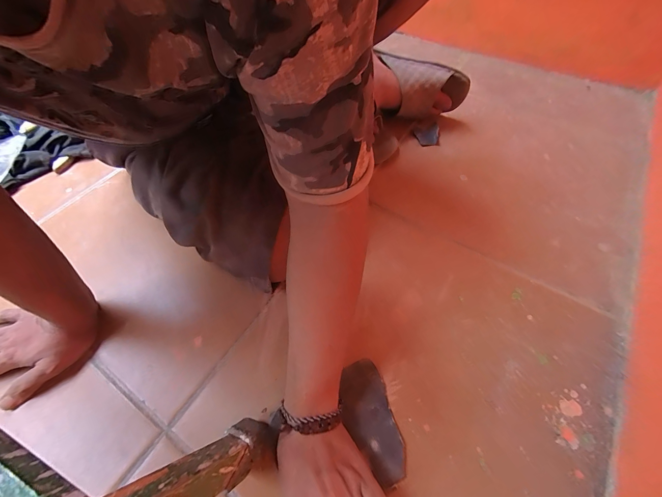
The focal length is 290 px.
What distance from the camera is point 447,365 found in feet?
1.130

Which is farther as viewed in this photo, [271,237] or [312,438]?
[271,237]

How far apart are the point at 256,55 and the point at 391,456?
0.363 metres

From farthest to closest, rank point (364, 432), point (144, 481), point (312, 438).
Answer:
point (364, 432), point (312, 438), point (144, 481)

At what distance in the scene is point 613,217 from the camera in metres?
0.463

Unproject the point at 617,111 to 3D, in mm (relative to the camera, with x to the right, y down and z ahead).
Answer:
(629, -300, 628)

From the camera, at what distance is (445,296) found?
38.9 centimetres

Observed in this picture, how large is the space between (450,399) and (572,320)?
203mm

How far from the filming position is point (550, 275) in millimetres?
412

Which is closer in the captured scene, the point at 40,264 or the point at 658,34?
the point at 40,264

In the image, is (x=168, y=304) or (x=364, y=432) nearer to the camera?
(x=364, y=432)

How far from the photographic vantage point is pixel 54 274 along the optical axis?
12.00 inches

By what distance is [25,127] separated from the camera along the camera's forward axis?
1.809 feet

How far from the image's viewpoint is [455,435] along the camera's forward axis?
0.308 meters

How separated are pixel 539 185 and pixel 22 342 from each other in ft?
2.590

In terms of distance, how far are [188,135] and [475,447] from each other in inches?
19.28

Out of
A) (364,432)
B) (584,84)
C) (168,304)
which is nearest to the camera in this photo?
(364,432)

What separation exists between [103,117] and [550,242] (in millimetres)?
593

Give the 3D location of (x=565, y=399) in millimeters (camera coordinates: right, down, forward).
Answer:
(266, 172, 325)

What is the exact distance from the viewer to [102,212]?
48.1 cm

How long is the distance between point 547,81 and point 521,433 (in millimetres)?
767

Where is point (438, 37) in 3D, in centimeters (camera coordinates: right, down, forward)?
(30.3, -59.5, 80.9)

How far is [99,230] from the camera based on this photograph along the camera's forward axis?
45.8cm
